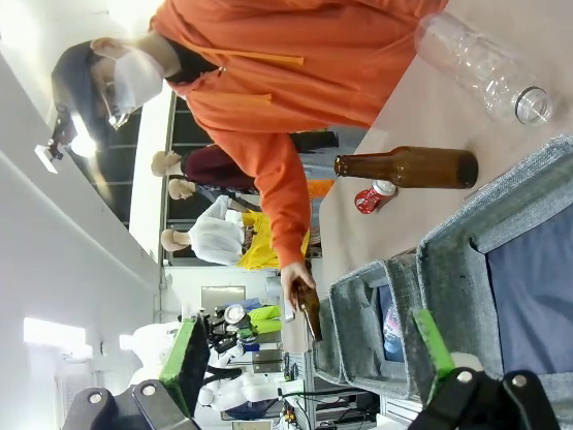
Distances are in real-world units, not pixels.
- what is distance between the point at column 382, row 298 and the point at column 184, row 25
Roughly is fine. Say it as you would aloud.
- Sixty-six centimetres
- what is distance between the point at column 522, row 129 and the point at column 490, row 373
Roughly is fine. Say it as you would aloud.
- Thirty centimetres
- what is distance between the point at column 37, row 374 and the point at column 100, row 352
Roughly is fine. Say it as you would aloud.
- One hundred seven centimetres
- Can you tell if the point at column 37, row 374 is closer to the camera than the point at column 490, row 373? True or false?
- False
